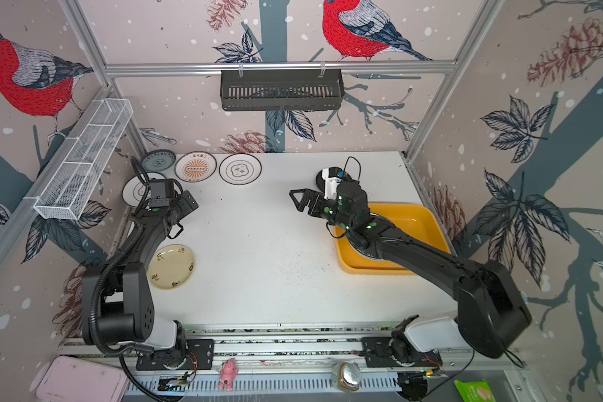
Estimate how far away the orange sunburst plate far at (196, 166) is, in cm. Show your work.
Edge pixels: (174, 166), (217, 166)
True size ≈ 18.2 cm
Apparent size = 217 − 174 = 43 px
Focal length ≈ 280 px
Distance from the camera = focal length × true size ÷ apparent size = 280 × 18.2 ÷ 43 = 118.5 cm
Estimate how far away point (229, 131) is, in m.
1.176
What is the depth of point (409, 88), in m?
1.030
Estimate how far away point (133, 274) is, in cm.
44.2
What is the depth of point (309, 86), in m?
0.958
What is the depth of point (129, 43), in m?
0.894
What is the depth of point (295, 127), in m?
1.178
